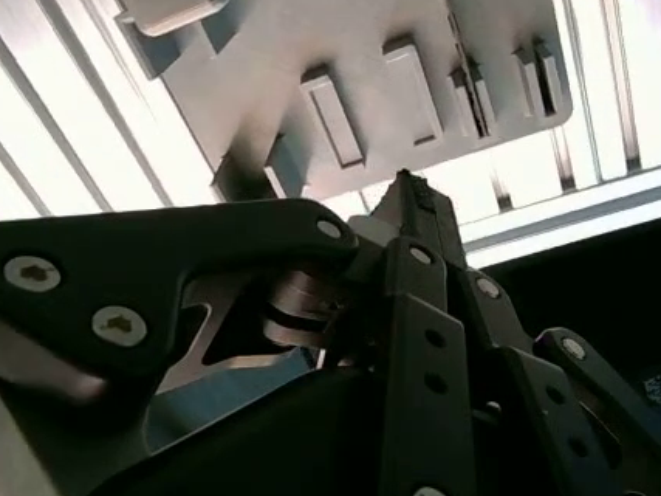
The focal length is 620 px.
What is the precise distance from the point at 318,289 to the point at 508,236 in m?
0.301

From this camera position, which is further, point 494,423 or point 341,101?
point 341,101

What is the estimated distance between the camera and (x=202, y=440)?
2.84 inches

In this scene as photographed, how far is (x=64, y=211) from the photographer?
403 millimetres

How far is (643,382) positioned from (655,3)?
0.901m

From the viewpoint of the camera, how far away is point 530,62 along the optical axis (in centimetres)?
30.1

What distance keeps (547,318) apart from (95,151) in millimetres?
1033

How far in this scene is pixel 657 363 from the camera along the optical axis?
100.7 cm

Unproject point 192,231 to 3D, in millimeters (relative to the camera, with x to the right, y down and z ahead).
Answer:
(-22, -3, 100)

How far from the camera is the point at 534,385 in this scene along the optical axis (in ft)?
0.302

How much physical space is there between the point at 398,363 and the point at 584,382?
0.044 meters

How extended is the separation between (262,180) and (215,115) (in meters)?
0.047

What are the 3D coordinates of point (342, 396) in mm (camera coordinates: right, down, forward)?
(2, 21, 86)

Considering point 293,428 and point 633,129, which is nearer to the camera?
point 293,428

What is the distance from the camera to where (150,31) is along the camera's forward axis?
7.65 inches

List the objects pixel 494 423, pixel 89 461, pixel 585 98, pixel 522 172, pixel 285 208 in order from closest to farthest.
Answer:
pixel 89 461, pixel 494 423, pixel 285 208, pixel 585 98, pixel 522 172

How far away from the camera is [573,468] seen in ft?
0.255

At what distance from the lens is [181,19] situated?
0.191 meters

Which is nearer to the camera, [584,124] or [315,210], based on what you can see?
[315,210]

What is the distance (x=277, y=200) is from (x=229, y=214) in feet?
0.041

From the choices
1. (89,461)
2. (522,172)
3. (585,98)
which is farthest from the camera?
(522,172)

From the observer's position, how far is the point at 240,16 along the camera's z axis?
322 mm

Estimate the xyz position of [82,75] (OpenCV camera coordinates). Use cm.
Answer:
(-13.8, -9.7, 35.3)
